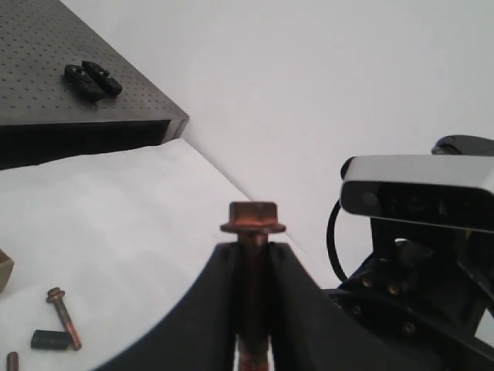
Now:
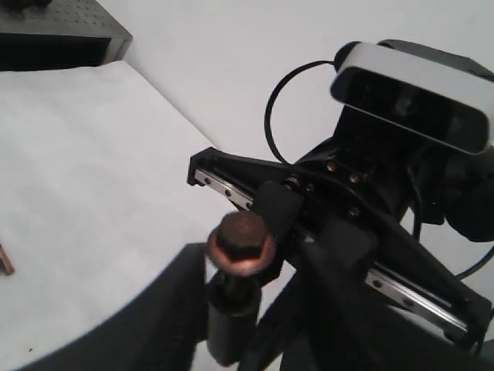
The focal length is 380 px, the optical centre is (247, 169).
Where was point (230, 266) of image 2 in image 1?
moved
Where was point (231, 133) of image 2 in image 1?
[282, 201]
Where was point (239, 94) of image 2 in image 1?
[289, 164]
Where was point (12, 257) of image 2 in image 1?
[80, 333]
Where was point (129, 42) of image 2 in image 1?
[186, 122]
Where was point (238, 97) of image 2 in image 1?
[288, 167]
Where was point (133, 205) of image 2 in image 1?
[190, 277]
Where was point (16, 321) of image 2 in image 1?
out of view
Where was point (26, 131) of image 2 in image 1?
[96, 209]
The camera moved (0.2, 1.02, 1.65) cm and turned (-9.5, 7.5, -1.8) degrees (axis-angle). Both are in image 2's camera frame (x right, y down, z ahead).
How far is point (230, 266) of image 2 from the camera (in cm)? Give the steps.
In image 1: it moved, so can't triangulate
Depth: about 9.9 cm
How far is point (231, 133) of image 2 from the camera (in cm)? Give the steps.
In image 1: (282, 201)
Lens distortion: small
With the camera's turn undone = (282, 201) rotated by (9.5, -7.5, 1.8) degrees = (232, 138)
Disparity in y = 138 - 133 = 5 px, too small to triangulate
Depth: about 81.5 cm
